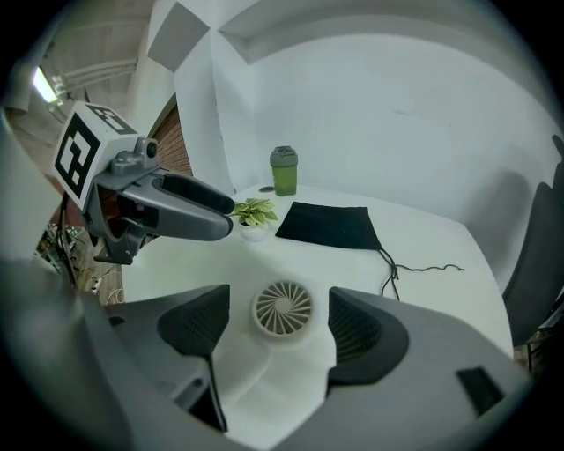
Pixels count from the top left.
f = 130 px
The surface at (290,314) lies at roughly 10.8 cm from the camera.
Relative to the camera, the small round white fan at (283,308) sits at a depth of 11.3 cm.
The distance between the camera and the surface at (215,234) comes out to 11.0 cm.
Taking depth into account, the small round white fan at (283,308) and the surface at (236,284) are 9.6 cm apart.
The distance between the camera and the surface at (345,157) comes out to 42.6 cm.
When the surface at (256,116) and the surface at (314,265) are compared by distance to the camera, the closer is the surface at (314,265).
The distance separating the surface at (345,157) and the surface at (256,116) is roughly 43.8 cm.
